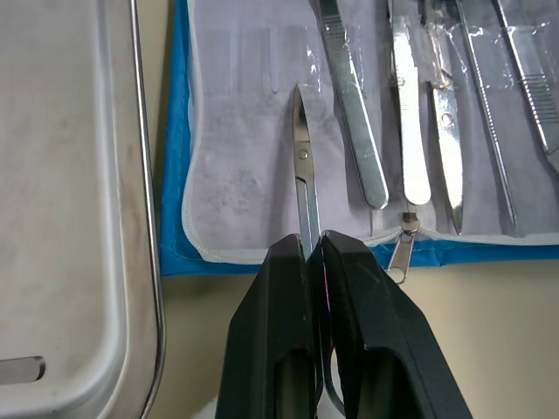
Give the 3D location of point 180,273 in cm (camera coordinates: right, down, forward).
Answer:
(-3.5, 2.3, 12.1)

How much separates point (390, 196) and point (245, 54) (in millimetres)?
87

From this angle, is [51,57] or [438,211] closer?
[438,211]

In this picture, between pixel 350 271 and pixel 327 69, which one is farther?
pixel 327 69

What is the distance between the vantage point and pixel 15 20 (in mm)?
166

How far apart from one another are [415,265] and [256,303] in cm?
7.8

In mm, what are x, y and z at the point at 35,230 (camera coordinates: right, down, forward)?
(-102, 9, 142)

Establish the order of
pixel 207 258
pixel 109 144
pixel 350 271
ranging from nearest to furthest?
pixel 350 271, pixel 207 258, pixel 109 144

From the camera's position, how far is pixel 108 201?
14.1 cm

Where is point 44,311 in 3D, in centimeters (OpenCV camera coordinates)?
(-9.3, 4.1, 13.4)

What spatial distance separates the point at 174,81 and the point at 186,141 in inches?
1.07

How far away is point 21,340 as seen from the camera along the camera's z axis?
13.2cm

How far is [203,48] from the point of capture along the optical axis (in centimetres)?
15.1

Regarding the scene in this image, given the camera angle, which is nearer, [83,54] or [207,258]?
[207,258]

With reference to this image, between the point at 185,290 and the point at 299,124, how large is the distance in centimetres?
7.7

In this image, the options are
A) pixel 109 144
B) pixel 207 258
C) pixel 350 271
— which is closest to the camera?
pixel 350 271

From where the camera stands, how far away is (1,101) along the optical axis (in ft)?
0.516

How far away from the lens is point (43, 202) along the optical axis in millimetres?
145

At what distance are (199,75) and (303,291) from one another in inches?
4.52

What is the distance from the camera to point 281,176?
0.136m

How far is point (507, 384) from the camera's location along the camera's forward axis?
0.390 ft

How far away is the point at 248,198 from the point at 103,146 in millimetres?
68

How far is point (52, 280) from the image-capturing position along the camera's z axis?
0.137 meters
